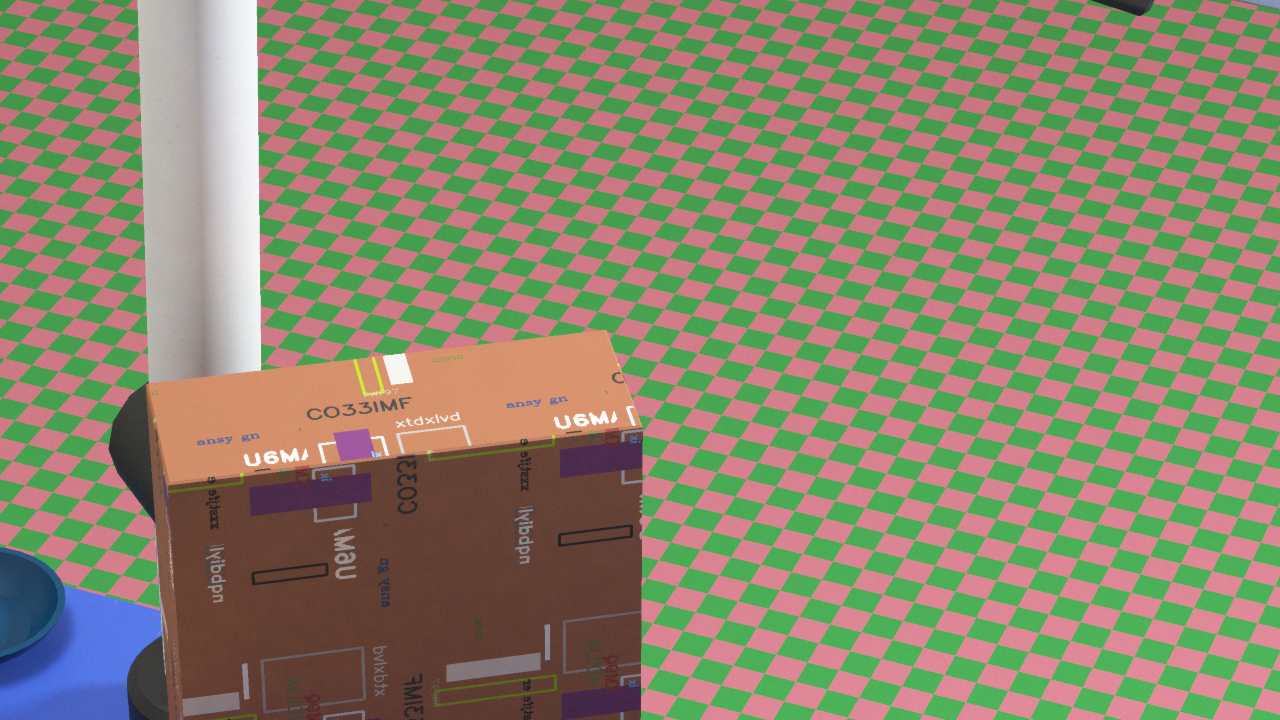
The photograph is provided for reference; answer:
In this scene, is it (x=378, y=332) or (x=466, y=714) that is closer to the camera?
(x=466, y=714)

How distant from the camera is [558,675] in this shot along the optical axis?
1603 millimetres

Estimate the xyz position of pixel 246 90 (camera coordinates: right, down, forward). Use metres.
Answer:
(-0.139, -0.095, 1.562)

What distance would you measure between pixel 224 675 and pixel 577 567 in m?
0.131

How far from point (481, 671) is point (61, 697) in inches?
9.52

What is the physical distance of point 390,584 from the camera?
1.564 metres

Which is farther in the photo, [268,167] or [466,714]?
[268,167]

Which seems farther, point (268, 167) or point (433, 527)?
point (268, 167)

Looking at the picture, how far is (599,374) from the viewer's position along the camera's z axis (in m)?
1.574

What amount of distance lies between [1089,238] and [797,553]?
0.452 metres

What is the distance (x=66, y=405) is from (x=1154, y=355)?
77.4 cm

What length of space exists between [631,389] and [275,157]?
411 millimetres

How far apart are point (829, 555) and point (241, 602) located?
1.435 m

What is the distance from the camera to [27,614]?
5.902ft

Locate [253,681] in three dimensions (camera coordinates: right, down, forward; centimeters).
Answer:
(-13.8, 11.5, 157.5)

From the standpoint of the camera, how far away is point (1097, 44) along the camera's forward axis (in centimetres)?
352.0

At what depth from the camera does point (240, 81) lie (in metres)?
1.557

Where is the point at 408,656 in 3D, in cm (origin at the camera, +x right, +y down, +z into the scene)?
(-8.3, 10.6, 158.4)

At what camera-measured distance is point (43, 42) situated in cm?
351.4

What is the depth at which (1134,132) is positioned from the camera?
3.411 meters

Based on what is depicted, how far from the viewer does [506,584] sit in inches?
62.00
